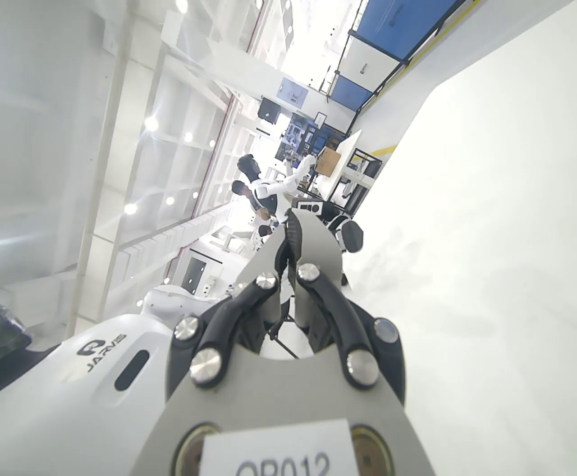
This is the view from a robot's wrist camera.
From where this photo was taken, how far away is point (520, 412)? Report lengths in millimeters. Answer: Somewhere near 164 mm.
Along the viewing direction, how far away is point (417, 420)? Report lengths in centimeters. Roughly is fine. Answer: It's roughly 24 cm from the lens.
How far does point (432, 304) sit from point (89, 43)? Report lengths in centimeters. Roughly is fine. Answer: Somewhere around 436 cm.
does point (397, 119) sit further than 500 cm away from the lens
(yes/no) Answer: no
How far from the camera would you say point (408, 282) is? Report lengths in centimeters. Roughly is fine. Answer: The depth is 35 cm.
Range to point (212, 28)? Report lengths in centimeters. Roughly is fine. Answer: Its depth is about 385 cm.
